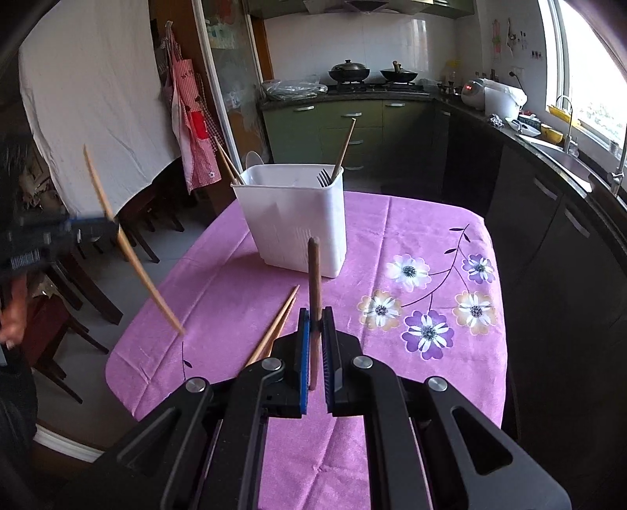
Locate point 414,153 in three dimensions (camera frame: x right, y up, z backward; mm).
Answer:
(794, 811, -1618)

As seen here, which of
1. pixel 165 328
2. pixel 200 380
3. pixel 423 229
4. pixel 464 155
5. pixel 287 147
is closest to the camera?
pixel 200 380

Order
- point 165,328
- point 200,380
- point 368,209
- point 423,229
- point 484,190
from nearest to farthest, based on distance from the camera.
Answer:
point 200,380, point 165,328, point 423,229, point 368,209, point 484,190

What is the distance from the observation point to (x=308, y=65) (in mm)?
1608

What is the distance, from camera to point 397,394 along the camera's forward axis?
63 millimetres

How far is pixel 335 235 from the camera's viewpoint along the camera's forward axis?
30.6 centimetres

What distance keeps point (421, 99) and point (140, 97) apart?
1.745 m

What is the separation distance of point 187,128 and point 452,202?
1670 millimetres

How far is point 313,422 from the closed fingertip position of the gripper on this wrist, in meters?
0.172

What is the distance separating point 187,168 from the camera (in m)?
1.164

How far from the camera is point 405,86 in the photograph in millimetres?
1472

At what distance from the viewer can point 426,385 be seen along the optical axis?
0.066 m

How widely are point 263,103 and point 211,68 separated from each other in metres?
0.723

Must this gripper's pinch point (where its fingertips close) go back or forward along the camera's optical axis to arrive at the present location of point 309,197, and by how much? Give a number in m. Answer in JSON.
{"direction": "forward", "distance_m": 0.137}

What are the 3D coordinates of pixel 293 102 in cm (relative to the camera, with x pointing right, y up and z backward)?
(-13.0, 112.1, -146.8)

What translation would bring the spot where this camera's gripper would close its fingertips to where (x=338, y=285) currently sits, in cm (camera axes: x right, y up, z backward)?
(3.9, -0.3, -22.7)

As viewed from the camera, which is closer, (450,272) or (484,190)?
(450,272)

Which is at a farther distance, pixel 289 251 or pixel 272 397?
pixel 289 251

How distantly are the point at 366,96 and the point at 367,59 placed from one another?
616 mm

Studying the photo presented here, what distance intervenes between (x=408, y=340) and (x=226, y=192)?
55.64 inches

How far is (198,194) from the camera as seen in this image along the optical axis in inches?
81.70

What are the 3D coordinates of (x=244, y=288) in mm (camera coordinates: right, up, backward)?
(-108, -48, -378)

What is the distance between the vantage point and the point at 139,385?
26.3 centimetres

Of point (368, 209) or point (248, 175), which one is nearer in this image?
point (248, 175)

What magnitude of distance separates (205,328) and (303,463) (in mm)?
237

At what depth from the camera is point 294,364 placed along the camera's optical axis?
0.271 ft

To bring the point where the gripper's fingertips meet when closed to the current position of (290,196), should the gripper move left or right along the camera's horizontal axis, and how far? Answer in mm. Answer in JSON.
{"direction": "left", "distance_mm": 26}
